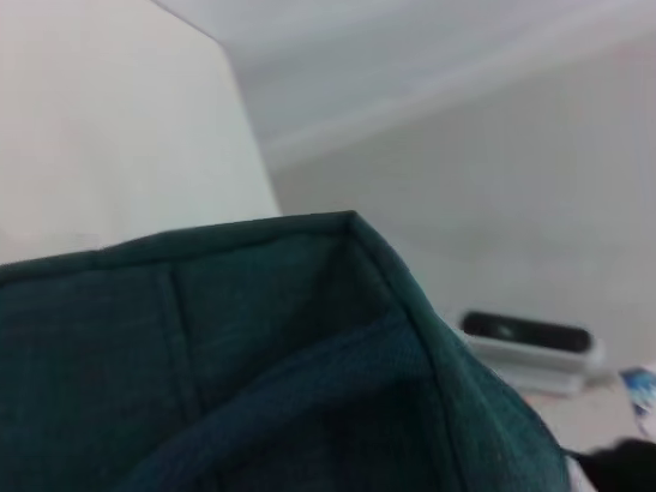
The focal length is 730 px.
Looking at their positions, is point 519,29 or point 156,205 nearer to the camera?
point 156,205

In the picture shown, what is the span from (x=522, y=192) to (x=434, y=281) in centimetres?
26.1

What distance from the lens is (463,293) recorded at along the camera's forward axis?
1598 mm

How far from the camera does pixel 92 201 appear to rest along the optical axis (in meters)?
0.47

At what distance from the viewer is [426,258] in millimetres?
1591

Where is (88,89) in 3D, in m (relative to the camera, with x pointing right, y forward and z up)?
(-0.164, 0.499, 0.107)

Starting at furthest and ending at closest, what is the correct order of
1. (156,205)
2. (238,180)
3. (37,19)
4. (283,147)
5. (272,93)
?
(283,147) → (272,93) → (238,180) → (156,205) → (37,19)

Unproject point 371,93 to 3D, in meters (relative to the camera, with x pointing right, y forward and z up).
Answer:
(0.069, 1.187, 0.247)

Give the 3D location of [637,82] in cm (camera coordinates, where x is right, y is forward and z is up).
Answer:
(60.1, 146.3, 31.9)

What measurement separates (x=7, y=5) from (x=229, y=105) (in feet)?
1.15

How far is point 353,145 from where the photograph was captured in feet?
5.09

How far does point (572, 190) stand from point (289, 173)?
23.08 inches

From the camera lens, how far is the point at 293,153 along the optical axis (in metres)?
1.46

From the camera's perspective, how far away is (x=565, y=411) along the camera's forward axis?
160.3 cm

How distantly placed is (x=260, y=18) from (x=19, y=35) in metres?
0.36

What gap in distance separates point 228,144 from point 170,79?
0.11m

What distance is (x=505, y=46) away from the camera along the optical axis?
45.67 inches

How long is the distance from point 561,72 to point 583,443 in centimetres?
78.7

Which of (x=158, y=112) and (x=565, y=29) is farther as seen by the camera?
(x=565, y=29)

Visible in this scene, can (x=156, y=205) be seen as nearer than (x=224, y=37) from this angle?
Yes

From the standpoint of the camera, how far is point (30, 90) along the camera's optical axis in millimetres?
434

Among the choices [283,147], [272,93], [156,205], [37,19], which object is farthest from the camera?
[283,147]

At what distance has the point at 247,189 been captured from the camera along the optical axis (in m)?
0.75
